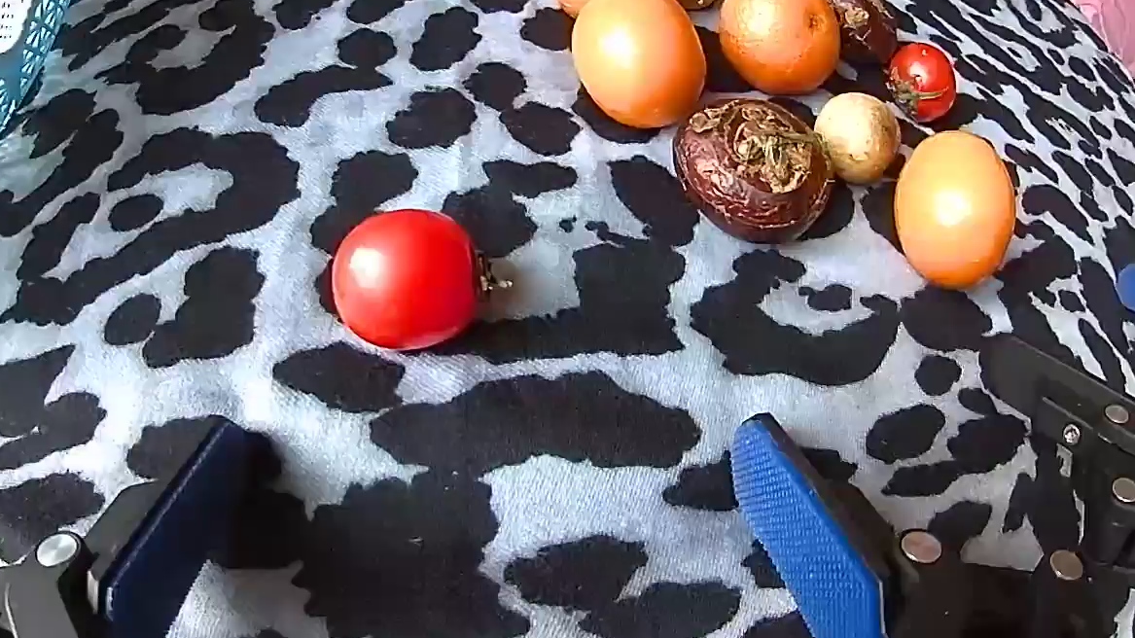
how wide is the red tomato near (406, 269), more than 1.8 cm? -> yes
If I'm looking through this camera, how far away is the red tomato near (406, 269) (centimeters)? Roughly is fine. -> 11 cm
